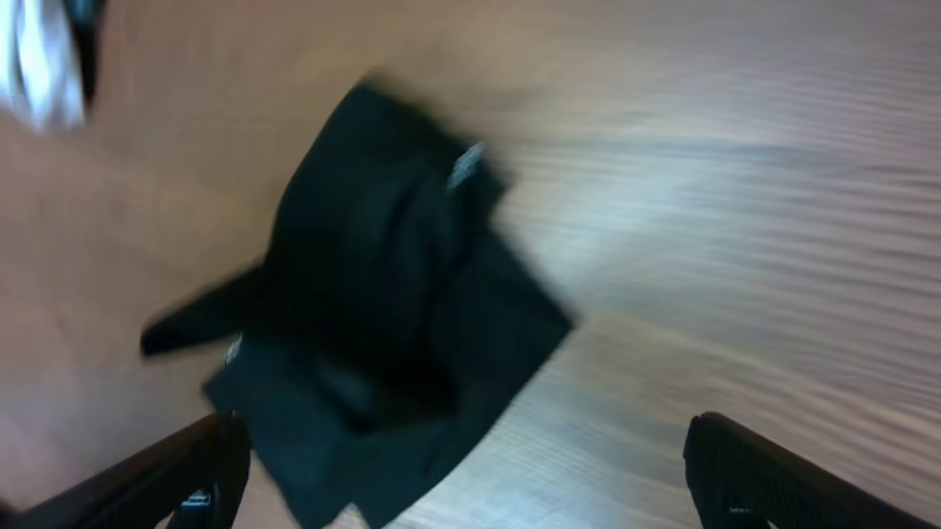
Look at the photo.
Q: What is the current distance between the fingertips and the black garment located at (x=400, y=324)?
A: 0.231 m.
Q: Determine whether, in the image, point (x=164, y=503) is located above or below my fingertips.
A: Below.
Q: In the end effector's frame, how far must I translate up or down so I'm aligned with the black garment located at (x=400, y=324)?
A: Down by 0.100 m.
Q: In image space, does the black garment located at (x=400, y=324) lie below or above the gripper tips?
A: Above.
